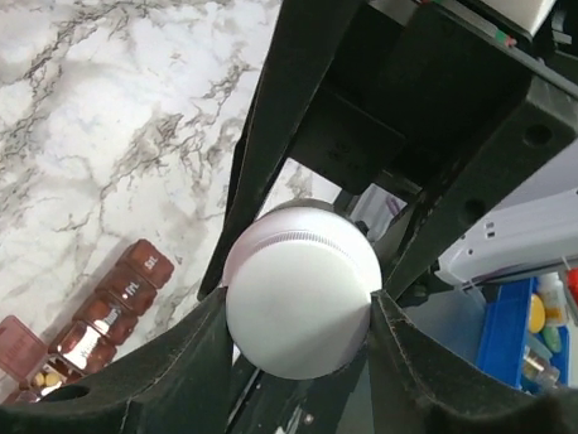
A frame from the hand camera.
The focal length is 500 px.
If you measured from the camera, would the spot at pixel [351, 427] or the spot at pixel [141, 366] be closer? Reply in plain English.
The spot at pixel [141, 366] is closest.
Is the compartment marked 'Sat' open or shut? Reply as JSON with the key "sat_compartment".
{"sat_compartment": "shut"}
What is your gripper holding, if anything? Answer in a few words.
A bottle with a white cap
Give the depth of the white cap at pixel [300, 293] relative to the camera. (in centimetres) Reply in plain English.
12.9 cm, roughly.
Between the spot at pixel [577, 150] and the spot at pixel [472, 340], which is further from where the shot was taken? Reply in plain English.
The spot at pixel [472, 340].
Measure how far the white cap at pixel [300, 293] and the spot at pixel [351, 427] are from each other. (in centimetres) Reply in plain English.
Looks like 49.8 cm.
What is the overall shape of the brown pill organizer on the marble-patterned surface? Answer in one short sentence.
It is a long, narrow strip of boxy compartments in a row.
